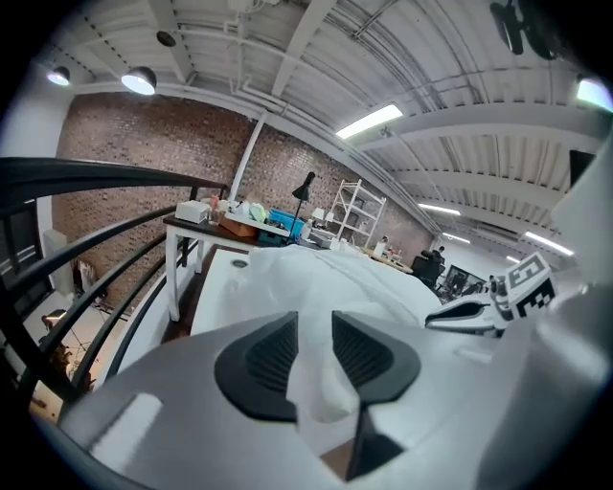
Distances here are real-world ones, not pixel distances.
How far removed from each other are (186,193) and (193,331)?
3069 millimetres

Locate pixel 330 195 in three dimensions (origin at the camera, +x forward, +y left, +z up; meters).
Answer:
(3.301, -0.482, 1.103)

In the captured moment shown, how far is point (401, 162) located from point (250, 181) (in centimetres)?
345.1

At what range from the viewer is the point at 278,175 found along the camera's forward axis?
107.38 inches

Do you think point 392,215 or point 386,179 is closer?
point 386,179

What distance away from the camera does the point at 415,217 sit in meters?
4.801

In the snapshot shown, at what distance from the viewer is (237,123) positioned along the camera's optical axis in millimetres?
2107

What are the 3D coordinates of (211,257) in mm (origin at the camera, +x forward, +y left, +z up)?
(1754, 1354, -211)

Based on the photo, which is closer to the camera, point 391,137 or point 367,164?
point 391,137

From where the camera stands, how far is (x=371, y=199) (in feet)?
10.898

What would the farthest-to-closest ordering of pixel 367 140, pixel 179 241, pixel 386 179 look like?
pixel 386 179 → pixel 367 140 → pixel 179 241

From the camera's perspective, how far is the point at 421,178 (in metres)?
2.807

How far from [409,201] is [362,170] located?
1.954m

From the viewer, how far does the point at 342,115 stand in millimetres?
2165

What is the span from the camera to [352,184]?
293.0cm

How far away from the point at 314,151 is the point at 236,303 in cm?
331.8

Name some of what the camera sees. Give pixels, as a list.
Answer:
- white pillowcase (316, 288)

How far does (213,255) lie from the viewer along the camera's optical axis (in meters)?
1.852
